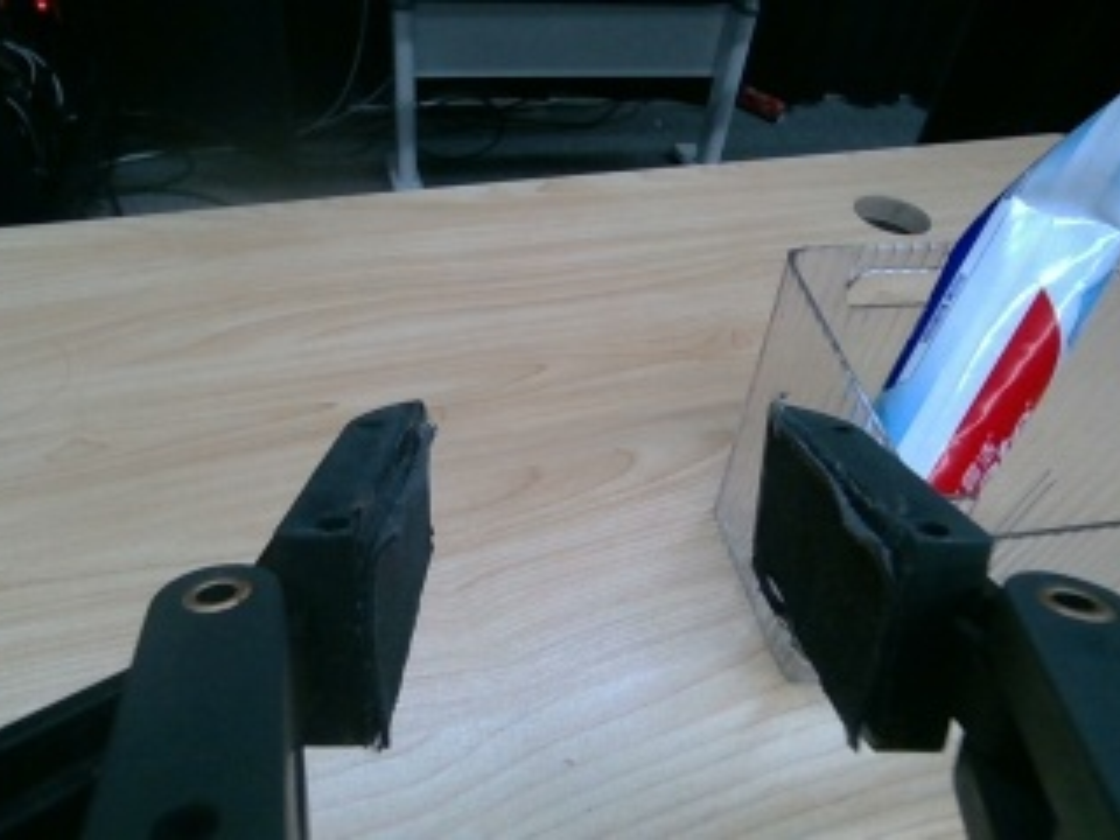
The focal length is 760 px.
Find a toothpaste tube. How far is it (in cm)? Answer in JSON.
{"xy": [1023, 278], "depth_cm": 22.1}
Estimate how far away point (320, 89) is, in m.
1.810
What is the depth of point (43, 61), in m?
1.469
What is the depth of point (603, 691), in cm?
24.8
